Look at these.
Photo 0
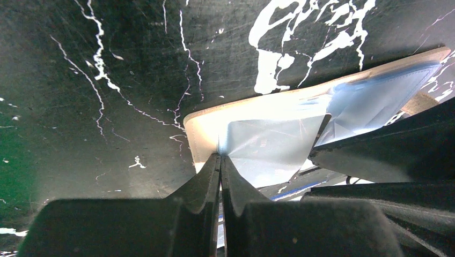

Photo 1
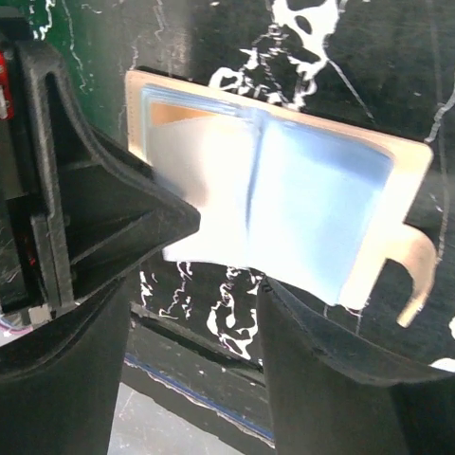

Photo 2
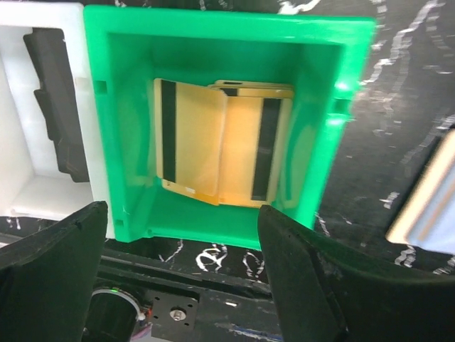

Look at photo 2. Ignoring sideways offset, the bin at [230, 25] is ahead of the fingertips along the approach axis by 1.6 in.
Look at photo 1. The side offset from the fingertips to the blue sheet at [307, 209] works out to 2.3 in to the right.
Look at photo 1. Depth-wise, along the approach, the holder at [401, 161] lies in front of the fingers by 2.2 in.
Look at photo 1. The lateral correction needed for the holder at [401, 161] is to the right.
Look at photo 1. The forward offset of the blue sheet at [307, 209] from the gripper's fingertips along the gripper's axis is 2.4 in.
